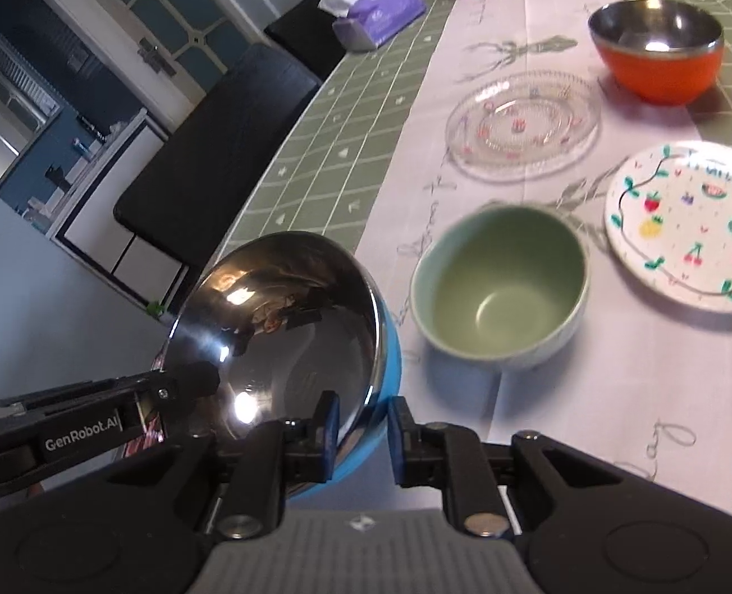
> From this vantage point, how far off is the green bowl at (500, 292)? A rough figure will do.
About 26 cm
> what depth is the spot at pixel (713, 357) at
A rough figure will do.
About 17 cm
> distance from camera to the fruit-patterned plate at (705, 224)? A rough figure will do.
About 20 cm
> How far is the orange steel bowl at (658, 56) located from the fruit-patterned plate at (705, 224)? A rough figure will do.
About 14 cm
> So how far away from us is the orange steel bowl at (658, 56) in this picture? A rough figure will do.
About 22 cm
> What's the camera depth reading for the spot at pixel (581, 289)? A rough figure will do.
About 18 cm
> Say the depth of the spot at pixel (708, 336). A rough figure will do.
About 18 cm
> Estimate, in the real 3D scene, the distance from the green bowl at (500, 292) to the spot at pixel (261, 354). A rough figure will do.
About 15 cm
